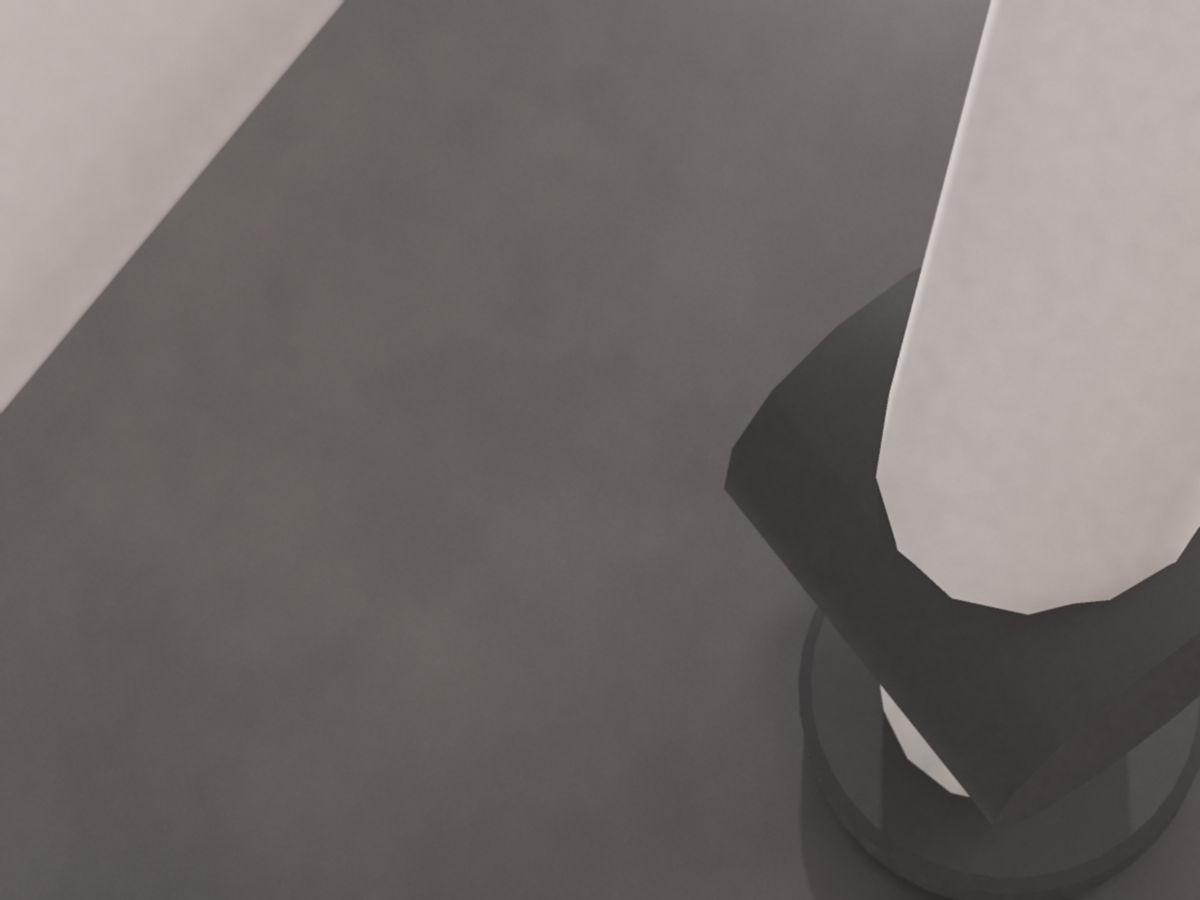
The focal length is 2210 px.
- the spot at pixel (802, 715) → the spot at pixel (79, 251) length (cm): 50.3
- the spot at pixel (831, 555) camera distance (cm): 48.1
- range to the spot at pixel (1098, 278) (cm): 33.8
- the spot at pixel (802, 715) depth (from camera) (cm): 65.0
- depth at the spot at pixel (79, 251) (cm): 16.6
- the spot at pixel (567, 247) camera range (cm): 74.7
